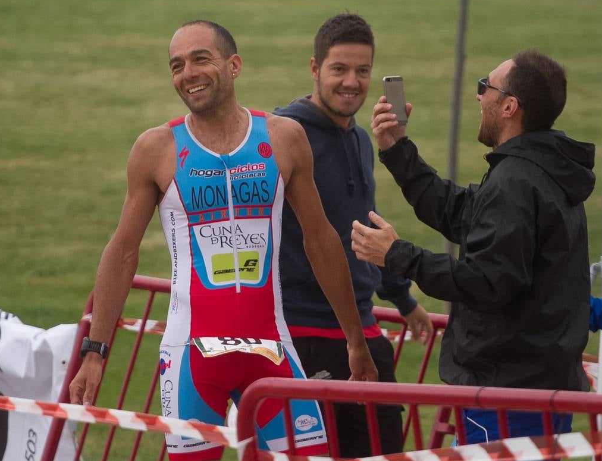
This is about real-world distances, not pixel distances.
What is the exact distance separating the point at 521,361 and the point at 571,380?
26 cm

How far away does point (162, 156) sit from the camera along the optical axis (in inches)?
328

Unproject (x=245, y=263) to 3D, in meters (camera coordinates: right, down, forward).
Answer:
(-0.22, 0.13, 8.34)

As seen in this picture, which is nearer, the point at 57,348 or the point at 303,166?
the point at 303,166

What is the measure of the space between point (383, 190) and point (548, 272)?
23105 mm

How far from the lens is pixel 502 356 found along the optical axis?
7.69 metres

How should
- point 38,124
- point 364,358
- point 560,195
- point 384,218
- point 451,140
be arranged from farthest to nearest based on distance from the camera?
point 38,124, point 384,218, point 451,140, point 364,358, point 560,195

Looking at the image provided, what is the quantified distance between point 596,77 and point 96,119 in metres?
10.9

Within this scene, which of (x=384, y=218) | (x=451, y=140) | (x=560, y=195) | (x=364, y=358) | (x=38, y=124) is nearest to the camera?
(x=560, y=195)

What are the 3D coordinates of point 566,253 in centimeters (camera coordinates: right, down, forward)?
(97, 8, 765)

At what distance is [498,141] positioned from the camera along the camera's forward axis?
8106mm

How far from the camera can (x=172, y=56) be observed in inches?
335

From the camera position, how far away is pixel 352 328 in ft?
29.4

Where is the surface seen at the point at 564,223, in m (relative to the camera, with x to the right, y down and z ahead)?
(0.95, -0.03, 7.55)

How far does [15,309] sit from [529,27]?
3158cm

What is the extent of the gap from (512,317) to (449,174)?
1006 centimetres

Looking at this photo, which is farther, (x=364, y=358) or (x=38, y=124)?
(x=38, y=124)

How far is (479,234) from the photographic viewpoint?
7486 mm

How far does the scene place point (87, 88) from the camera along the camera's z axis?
41.1m

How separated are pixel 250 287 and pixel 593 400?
2.45 meters

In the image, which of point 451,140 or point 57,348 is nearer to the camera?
point 57,348

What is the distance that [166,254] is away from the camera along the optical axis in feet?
84.8

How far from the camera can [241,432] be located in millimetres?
6721
